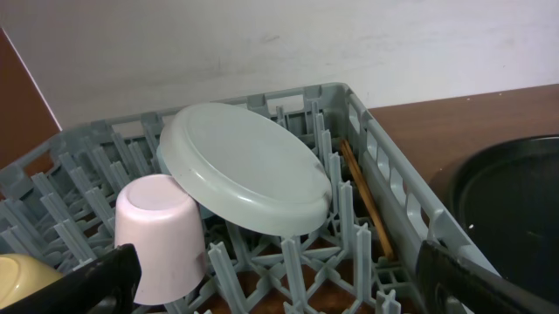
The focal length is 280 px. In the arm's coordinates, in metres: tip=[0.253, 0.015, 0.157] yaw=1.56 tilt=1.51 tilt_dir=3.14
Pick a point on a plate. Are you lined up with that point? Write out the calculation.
Plate: pixel (244, 167)
Going straight down, the gripper lands: below the picture
Gap right in the picture ~ -0.037 m
Gap up in the picture ~ 0.143 m
Picture right, in the arm's axes = (cos(yaw), sin(yaw)) = (cos(1.56), sin(1.56)) = (0.011, 1.000)
Picture up, in the arm's axes = (-sin(yaw), cos(yaw)) = (-1.000, 0.011)
Move = gap right * picture right + gap up * picture up = -0.037 * (0.011, 1.000) + 0.143 * (-1.000, 0.011) = (-0.143, -0.035) m
Goal = tip + move = (0.253, 0.015) + (-0.143, -0.035) = (0.110, -0.020) m
Distance to move = sqrt((-0.143)**2 + (-0.035)**2) = 0.147 m
Lined up (within 0.02 m)? 0.147 >= 0.02, so no
